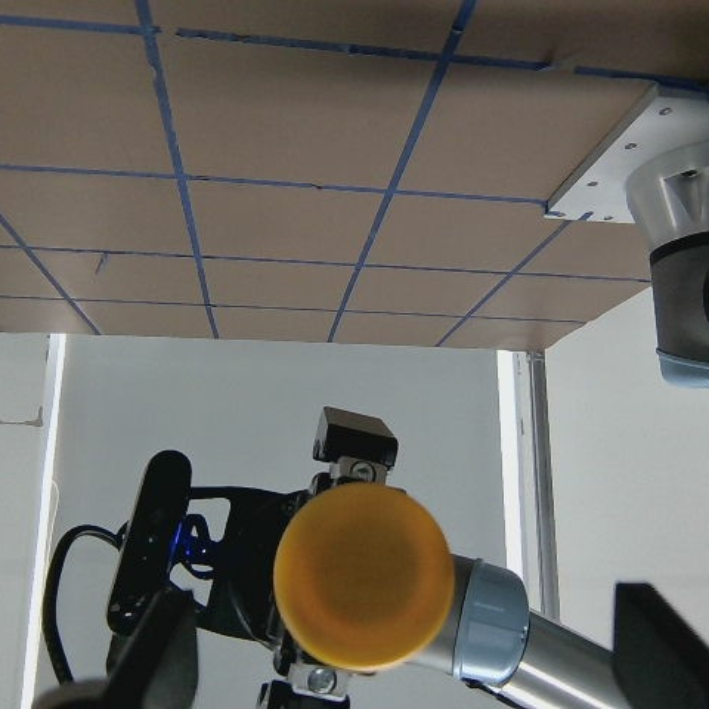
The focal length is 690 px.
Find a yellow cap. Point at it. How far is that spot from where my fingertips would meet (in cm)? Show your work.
Where the fingertips would meet: at (400, 601), depth ~ 16.0 cm
Yellow cap: at (365, 579), depth ~ 24.5 cm
Forward = object depth - fingertip depth = 24.5 - 16.0 = 8.5 cm
Right of the fingertips ~ -0.6 cm
Down from the fingertips ~ 2.3 cm
Distance = sqrt(forward**2 + right**2 + down**2) = sqrt(8.5**2 + (-0.6)**2 + 2.3**2) = 8.8 cm
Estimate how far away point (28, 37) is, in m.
0.546
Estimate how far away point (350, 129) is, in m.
0.675
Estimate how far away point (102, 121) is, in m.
0.663
